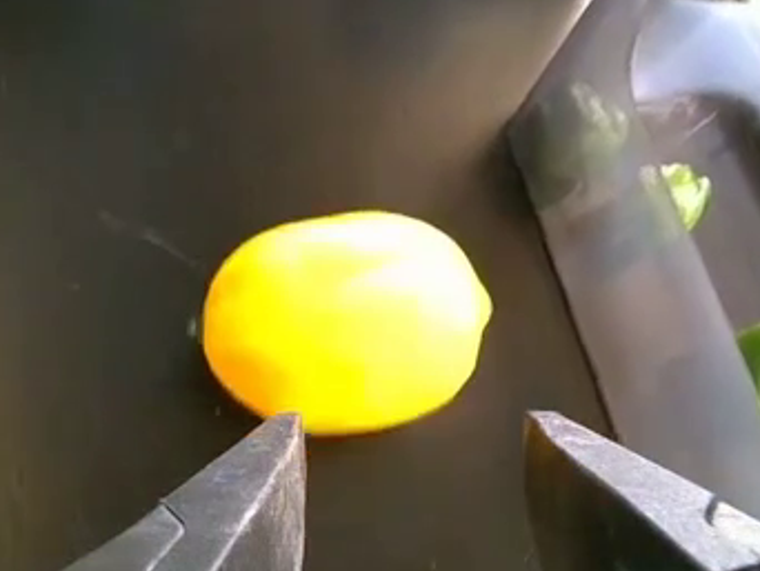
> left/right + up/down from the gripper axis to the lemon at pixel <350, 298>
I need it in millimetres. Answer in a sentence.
The move is 13 millimeters to the left and 4 millimeters up.
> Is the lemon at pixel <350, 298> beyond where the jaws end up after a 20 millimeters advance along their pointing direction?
yes
